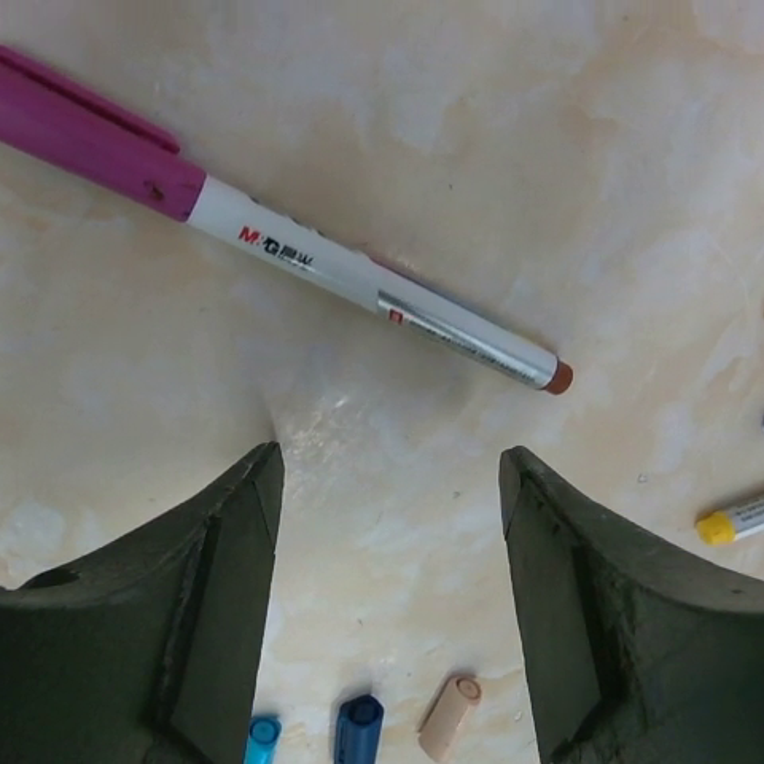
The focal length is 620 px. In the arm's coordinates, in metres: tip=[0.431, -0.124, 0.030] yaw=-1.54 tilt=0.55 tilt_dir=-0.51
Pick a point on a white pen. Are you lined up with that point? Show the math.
White pen: at (2, 94)
Spot straight below the gripper: (379, 437)
Gap right in the image ≈ -0.066 m
Gap up in the image ≈ 0.081 m
Image right, in the arm's axes = (cos(yaw), sin(yaw)) = (cos(-1.54), sin(-1.54)) = (0.031, -1.000)
Image up, in the arm's axes = (-sin(yaw), cos(yaw)) = (1.000, 0.031)
Move = gap right · image right + gap up · image up = -0.066 · (0.031, -1.000) + 0.081 · (1.000, 0.031) = (0.079, 0.069) m
Target = tip + move = (0.431, -0.124) + (0.079, 0.069) = (0.510, -0.055) m
Length of the move = √(0.079² + 0.069²) = 0.105 m
Lined up (within 0.02 m)? 0.105 ≥ 0.02, so no
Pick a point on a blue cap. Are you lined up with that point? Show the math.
Blue cap: at (358, 723)
Spot straight below the gripper: (379, 437)
Gap right in the image ≈ -0.009 m
Gap up in the image ≈ -0.100 m
Image right, in the arm's axes = (cos(yaw), sin(yaw)) = (cos(-1.54), sin(-1.54)) = (0.031, -1.000)
Image up, in the arm's axes = (-sin(yaw), cos(yaw)) = (1.000, 0.031)
Move = gap right · image right + gap up · image up = -0.009 · (0.031, -1.000) + (-0.100) · (1.000, 0.031) = (-0.100, 0.006) m
Target = tip + move = (0.431, -0.124) + (-0.100, 0.006) = (0.331, -0.118) m
Length of the move = √((-0.100)² + 0.006²) = 0.100 m
Lined up (within 0.02 m)? 0.100 ≥ 0.02, so no
